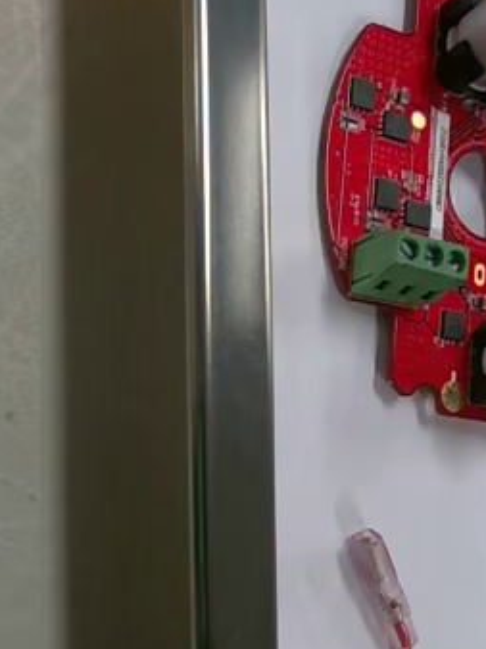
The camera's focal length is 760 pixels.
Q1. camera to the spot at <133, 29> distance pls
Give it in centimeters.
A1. 12.8 centimeters.

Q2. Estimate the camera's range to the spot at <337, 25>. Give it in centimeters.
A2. 16.0 centimeters.

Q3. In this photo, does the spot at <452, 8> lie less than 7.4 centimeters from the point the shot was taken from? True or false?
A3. False.

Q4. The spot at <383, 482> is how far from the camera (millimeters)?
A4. 153 millimeters.

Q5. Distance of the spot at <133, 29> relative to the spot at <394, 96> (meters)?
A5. 0.058 meters.

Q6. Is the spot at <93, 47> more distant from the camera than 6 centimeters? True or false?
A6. True.

